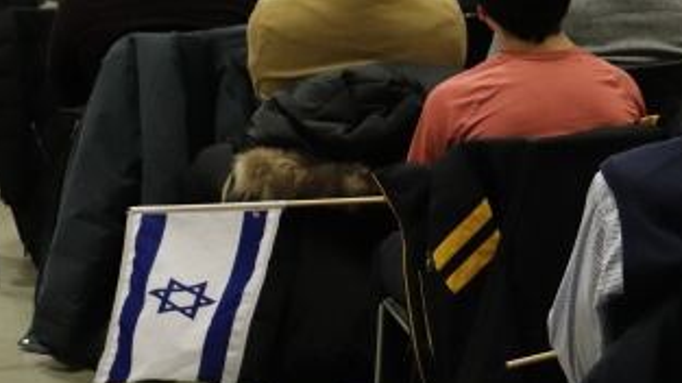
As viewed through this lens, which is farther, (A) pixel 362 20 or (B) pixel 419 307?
(A) pixel 362 20

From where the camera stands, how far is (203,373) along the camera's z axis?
359cm

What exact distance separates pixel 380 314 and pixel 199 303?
34cm

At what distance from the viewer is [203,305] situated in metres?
3.57

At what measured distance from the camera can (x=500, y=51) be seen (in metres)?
3.48

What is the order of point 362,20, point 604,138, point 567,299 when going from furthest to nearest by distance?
point 362,20 > point 604,138 > point 567,299

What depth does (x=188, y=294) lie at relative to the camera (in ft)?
11.7

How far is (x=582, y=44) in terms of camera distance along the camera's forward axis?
4.14m

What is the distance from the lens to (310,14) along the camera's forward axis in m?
3.96

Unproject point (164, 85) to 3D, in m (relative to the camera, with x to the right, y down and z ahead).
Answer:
(-0.37, -0.22, 4.20)

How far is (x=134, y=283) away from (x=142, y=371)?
0.55 feet

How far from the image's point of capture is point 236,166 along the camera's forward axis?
12.2ft

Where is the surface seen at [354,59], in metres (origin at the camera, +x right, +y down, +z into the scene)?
(0.03, -0.26, 3.98)

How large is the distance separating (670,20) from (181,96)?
1.02 metres

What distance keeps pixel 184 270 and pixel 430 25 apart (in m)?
0.79

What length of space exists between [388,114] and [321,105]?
0.41ft

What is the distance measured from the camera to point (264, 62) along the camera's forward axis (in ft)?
13.1

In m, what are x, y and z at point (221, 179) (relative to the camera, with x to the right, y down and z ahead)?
(-0.24, -0.02, 4.05)

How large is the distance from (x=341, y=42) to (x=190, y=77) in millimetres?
440

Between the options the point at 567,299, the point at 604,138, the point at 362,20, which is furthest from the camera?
the point at 362,20

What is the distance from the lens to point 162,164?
419cm

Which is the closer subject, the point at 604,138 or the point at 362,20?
the point at 604,138
